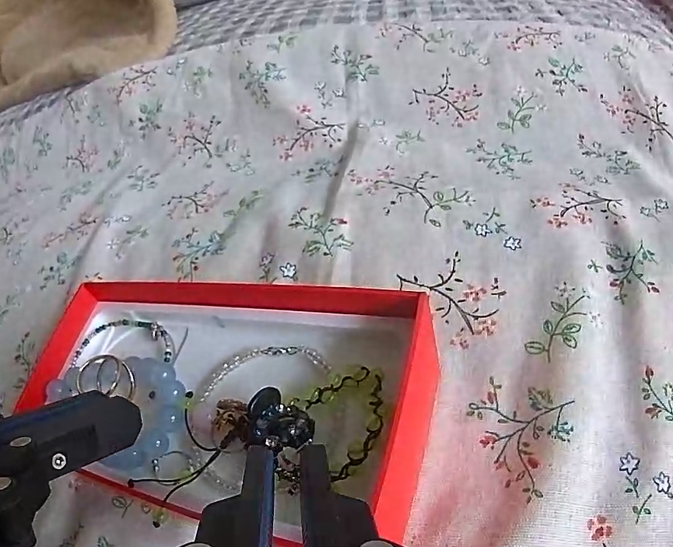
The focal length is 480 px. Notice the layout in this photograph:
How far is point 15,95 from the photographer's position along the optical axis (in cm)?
61.6

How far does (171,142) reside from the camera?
431mm

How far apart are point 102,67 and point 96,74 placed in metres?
0.011

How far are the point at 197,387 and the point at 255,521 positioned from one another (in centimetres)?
11.7

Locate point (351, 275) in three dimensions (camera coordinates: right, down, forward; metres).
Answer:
(0.008, 0.001, 0.252)

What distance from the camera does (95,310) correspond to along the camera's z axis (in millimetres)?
234

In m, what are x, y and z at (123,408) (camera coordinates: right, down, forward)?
(-0.074, 0.046, 0.149)

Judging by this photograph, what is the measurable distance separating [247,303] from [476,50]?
29.9 centimetres

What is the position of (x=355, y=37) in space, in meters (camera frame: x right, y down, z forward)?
(0.021, -0.214, 0.395)

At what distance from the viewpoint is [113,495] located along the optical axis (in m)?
0.202

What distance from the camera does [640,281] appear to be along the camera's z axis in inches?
8.25

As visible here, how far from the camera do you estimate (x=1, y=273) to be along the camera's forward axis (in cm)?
34.7

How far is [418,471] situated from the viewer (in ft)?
0.574

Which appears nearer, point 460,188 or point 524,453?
point 524,453

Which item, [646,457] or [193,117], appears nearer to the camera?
[646,457]

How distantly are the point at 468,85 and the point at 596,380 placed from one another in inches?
10.13

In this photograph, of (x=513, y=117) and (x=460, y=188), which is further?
(x=513, y=117)

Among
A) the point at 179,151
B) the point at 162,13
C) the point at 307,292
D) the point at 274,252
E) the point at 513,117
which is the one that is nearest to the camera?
the point at 307,292

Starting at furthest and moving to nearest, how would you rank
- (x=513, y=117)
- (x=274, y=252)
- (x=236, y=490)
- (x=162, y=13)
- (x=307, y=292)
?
1. (x=162, y=13)
2. (x=513, y=117)
3. (x=274, y=252)
4. (x=307, y=292)
5. (x=236, y=490)

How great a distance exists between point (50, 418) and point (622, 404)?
223 mm

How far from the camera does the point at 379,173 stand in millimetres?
318

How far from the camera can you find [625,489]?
6.01 inches

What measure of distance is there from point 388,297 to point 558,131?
243mm
